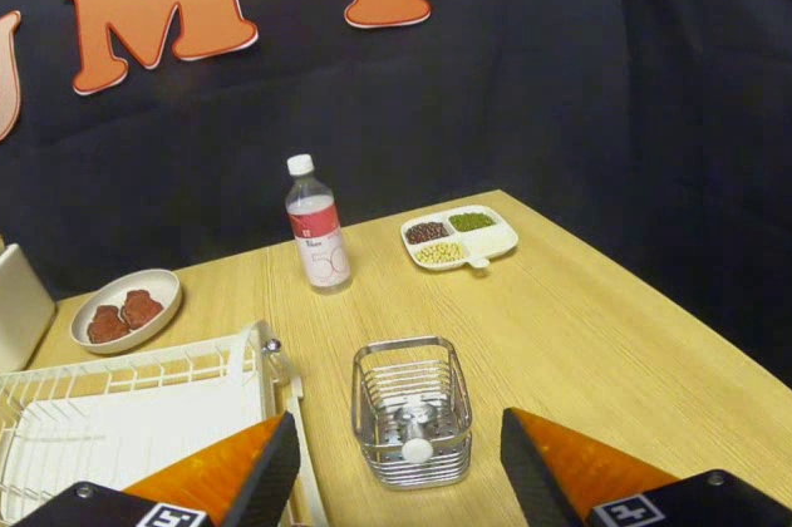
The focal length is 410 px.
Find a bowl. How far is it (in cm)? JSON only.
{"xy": [127, 311], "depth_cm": 48.5}
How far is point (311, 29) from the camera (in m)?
0.576
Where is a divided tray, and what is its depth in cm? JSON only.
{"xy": [461, 237], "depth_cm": 54.0}
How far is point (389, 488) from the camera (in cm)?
25.0
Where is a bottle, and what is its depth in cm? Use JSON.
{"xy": [316, 226], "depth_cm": 44.9}
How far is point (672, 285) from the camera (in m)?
0.754
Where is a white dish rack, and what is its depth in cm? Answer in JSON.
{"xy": [106, 419], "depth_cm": 32.0}
